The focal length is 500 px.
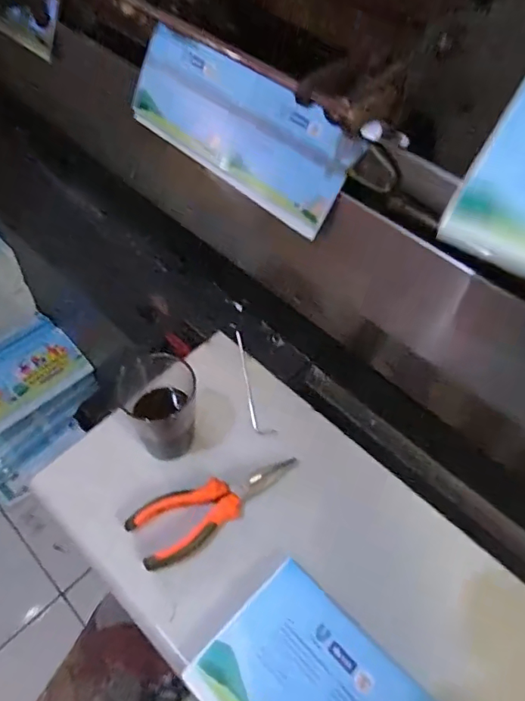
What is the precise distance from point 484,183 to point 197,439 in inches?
13.07

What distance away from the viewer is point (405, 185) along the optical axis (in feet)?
1.59

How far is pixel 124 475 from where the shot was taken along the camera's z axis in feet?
1.53

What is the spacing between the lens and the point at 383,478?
0.47 metres

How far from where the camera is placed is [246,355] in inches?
21.74

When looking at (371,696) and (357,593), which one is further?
(357,593)

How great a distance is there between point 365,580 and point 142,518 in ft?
0.65

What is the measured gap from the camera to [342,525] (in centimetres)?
45.1

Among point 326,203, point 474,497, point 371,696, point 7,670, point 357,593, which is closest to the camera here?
point 371,696

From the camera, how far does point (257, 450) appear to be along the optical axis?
1.616 feet

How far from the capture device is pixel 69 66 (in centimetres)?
71.8

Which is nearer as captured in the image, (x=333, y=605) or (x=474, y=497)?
(x=333, y=605)

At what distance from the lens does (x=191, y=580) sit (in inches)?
16.67

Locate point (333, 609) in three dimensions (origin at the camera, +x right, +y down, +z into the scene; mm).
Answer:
(56, 206, 402)

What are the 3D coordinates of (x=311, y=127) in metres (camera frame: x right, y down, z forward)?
(0.050, -0.226, 0.512)

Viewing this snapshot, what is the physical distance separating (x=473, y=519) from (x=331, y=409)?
0.22 metres

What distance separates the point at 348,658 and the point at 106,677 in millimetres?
250

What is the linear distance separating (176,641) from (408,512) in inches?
8.76

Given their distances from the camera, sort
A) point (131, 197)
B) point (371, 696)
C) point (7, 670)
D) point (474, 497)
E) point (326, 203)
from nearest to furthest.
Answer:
point (371, 696) < point (326, 203) < point (474, 497) < point (131, 197) < point (7, 670)

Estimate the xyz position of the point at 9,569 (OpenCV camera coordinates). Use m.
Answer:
(-0.492, 0.426, 0.982)

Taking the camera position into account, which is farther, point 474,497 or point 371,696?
point 474,497

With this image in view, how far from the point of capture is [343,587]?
425mm

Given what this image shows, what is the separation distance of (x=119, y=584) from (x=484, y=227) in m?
0.38
